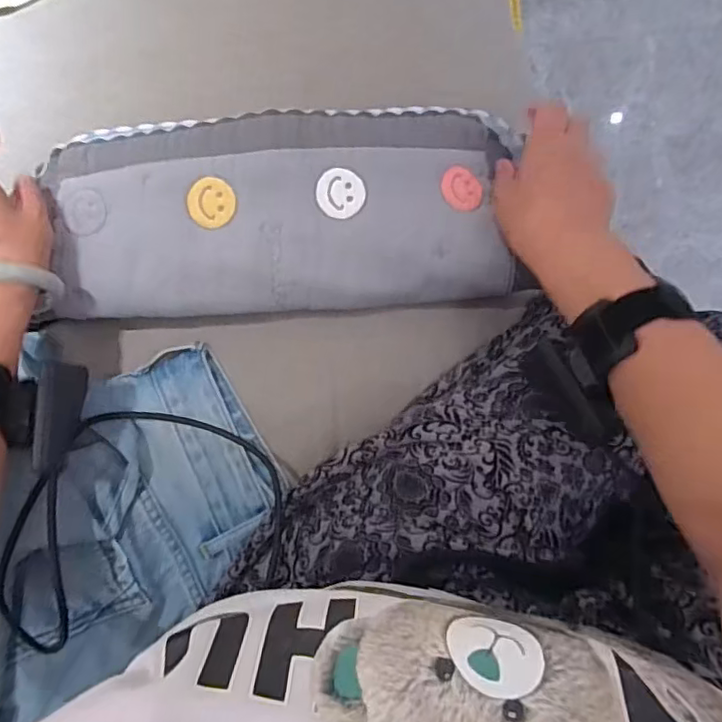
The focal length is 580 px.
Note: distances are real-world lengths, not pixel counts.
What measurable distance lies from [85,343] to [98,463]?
10.6 cm

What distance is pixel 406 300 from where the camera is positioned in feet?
1.421

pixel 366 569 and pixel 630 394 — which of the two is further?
pixel 366 569

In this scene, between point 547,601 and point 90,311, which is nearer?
point 547,601

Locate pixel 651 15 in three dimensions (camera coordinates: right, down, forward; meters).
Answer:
(0.466, -0.561, 0.971)

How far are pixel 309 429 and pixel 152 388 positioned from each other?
124 mm

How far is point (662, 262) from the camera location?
3.048ft

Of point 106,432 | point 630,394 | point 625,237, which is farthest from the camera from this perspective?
point 625,237

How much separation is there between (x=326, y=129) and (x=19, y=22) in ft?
0.962

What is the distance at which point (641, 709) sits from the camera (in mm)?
186

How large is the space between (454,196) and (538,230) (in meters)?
0.083

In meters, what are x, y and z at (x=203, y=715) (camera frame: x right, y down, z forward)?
(-0.048, 0.106, 0.176)

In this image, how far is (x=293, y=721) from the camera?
183 millimetres

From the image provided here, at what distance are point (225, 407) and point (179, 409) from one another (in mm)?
35

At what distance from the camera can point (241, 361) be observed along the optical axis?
45.5 centimetres

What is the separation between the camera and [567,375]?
1.227ft

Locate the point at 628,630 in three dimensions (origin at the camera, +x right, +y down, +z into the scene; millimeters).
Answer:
(161, 163, 376)

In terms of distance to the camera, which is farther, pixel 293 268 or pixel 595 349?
pixel 293 268

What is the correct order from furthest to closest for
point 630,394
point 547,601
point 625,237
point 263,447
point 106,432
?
1. point 625,237
2. point 263,447
3. point 106,432
4. point 547,601
5. point 630,394

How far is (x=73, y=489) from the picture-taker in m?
0.411

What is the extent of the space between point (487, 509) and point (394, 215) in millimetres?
211

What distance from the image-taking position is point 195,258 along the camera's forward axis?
41.1 cm

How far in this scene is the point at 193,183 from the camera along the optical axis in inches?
16.16
